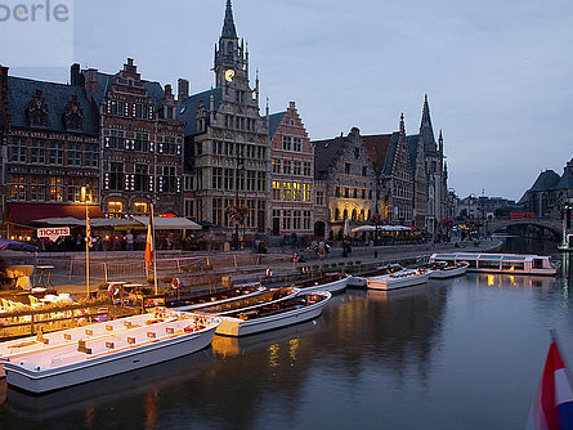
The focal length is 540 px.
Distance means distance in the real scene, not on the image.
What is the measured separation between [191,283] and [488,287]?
24637 millimetres

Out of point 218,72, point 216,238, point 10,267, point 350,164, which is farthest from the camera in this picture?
point 350,164

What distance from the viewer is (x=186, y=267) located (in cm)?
2938

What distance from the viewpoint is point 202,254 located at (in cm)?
3330

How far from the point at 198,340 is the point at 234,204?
98.5 ft

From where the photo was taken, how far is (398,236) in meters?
62.0

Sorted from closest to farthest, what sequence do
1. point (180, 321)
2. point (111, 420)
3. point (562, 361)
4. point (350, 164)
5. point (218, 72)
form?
point (562, 361) → point (111, 420) → point (180, 321) → point (218, 72) → point (350, 164)

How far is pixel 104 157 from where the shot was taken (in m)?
40.2

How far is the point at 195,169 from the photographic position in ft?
157

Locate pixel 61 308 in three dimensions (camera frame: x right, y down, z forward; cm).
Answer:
(-780, 323, 1830)

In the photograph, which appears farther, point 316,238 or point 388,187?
point 388,187

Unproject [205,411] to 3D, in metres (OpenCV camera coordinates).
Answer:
(-2.08, 5.04, 13.64)

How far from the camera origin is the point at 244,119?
49195mm

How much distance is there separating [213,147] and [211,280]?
68.1 ft

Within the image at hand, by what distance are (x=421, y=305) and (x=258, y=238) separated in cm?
1826

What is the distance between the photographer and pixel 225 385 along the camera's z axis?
616 inches

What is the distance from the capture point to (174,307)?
2289 centimetres

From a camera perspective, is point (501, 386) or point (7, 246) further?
point (7, 246)

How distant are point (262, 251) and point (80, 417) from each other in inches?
1005

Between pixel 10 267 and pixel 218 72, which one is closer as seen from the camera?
pixel 10 267

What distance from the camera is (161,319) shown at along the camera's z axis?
19412 mm

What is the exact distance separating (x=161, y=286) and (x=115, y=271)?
4.12 metres

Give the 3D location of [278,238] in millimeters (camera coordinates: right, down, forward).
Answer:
(-717, 2187, 49345)
